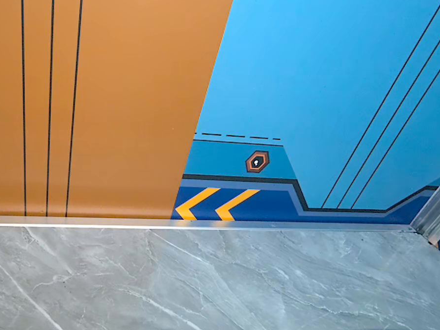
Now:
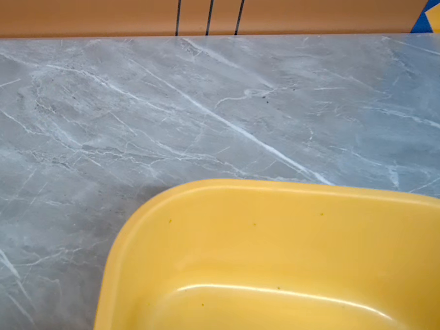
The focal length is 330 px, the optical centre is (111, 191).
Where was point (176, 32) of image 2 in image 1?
[25, 212]
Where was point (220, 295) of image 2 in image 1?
out of view
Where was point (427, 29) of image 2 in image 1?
[179, 217]
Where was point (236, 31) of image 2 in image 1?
[66, 213]
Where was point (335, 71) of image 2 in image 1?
[112, 259]
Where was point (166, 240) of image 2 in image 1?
out of view
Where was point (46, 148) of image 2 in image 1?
out of view
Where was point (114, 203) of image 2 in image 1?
out of view
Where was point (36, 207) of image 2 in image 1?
out of view
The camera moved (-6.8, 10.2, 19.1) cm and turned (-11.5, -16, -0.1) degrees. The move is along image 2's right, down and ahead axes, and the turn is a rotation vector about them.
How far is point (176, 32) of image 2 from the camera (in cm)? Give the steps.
In image 1: (25, 212)
Lens distortion: small, but non-square pixels can throw off triangulation
Depth ≈ 41.9 cm
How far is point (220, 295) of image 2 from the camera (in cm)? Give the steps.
In image 1: out of view, so can't triangulate
Depth ≈ 17.2 cm
